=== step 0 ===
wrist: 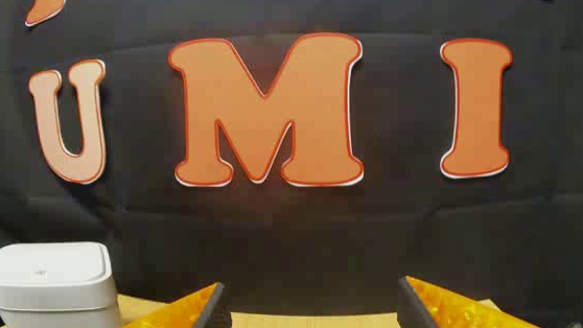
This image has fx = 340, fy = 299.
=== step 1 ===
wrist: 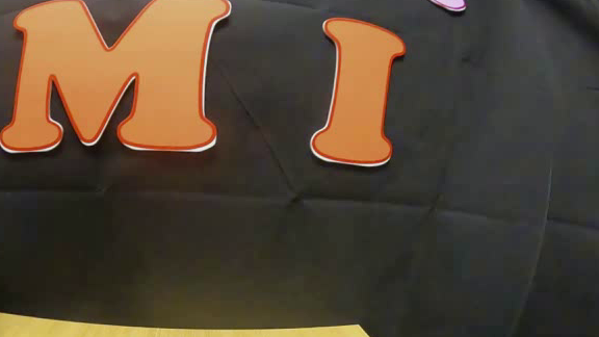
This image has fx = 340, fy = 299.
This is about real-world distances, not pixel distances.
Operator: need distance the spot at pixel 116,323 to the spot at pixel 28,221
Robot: ~272 mm
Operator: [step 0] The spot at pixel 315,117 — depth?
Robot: ~613 mm
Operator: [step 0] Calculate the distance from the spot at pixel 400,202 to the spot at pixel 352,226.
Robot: ~107 mm
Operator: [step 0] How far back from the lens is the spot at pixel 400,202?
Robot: ~636 mm
